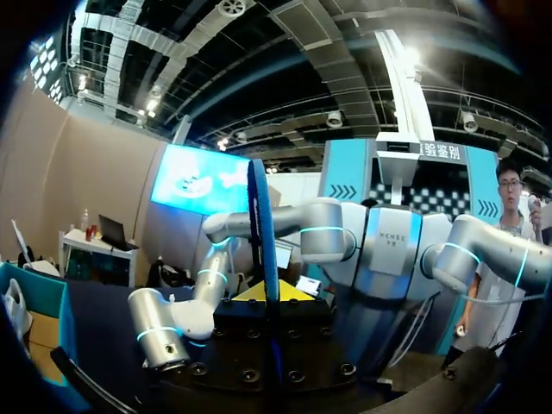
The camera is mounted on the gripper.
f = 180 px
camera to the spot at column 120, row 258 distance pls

approx. 1.10 meters

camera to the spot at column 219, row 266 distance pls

approx. 0.56 meters

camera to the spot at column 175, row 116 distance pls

approx. 5.55 meters

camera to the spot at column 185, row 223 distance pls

approx. 1.97 meters

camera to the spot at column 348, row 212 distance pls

approx. 0.70 meters

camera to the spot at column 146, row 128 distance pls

approx. 5.42 meters

